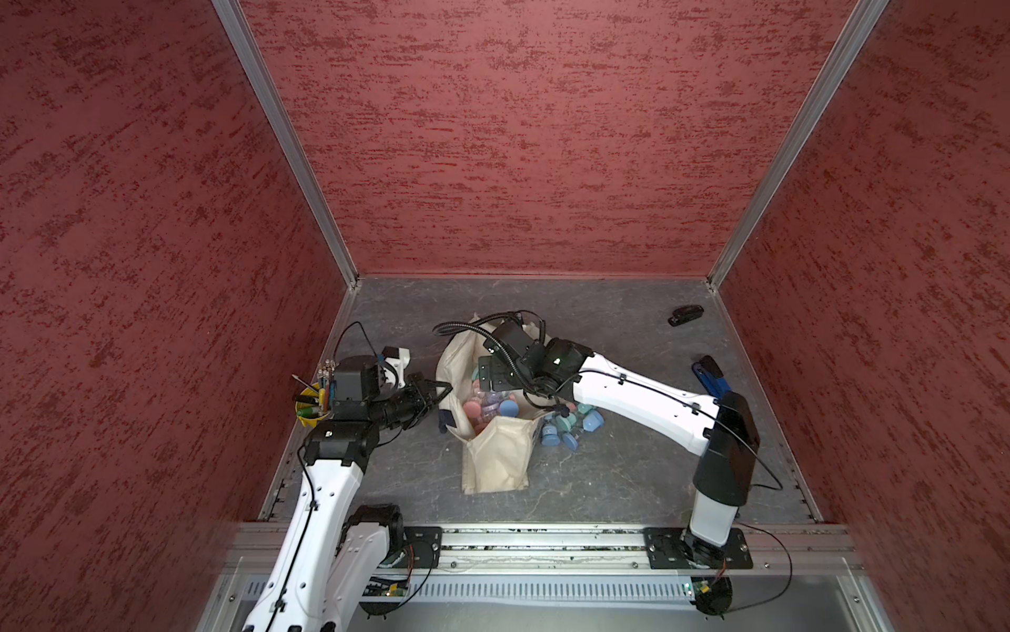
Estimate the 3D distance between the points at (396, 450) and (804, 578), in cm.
89.0
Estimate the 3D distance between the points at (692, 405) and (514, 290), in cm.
78.8
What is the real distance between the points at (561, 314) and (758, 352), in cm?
56.0
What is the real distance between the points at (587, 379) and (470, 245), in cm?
75.2
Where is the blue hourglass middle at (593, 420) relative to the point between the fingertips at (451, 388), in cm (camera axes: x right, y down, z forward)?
31.0, 10.5, 15.1
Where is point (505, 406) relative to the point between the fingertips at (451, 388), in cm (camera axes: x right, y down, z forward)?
10.4, 5.8, 9.3
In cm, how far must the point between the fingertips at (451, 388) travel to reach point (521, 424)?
15.9
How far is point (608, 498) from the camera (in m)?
0.820
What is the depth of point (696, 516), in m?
0.615
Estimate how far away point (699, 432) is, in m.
0.452
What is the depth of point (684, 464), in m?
0.873
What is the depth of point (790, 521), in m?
0.797
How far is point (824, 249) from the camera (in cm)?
83.4
